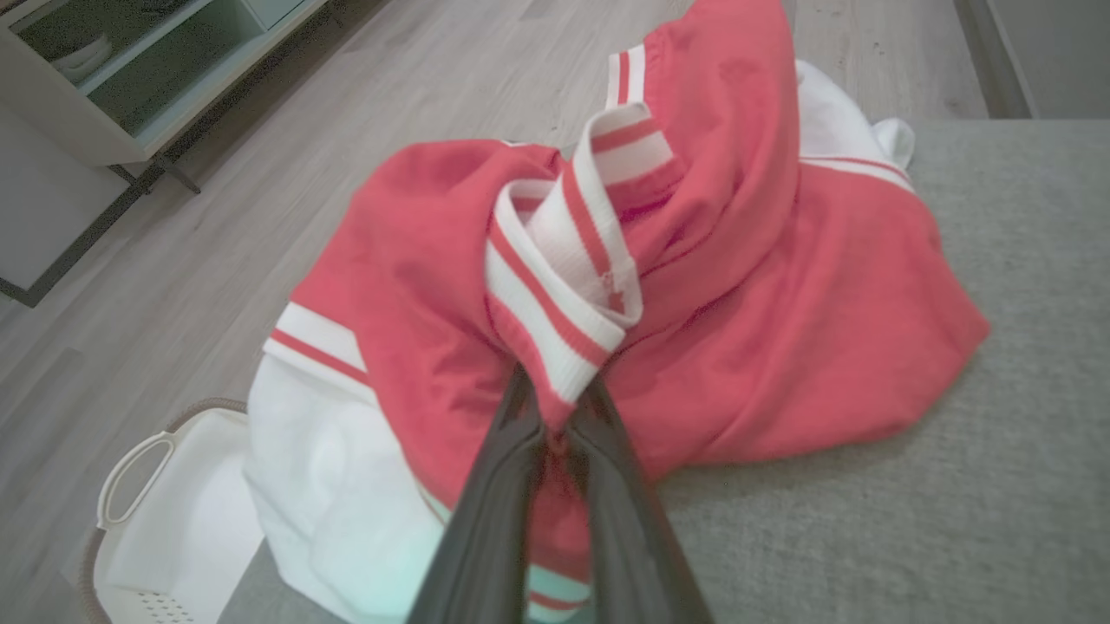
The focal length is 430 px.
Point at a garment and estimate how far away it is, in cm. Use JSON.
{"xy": [703, 263], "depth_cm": 9.9}
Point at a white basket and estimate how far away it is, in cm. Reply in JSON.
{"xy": [171, 551], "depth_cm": 45.7}
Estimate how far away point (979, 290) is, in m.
0.11
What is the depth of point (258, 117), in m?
1.39
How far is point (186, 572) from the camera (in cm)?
43.9
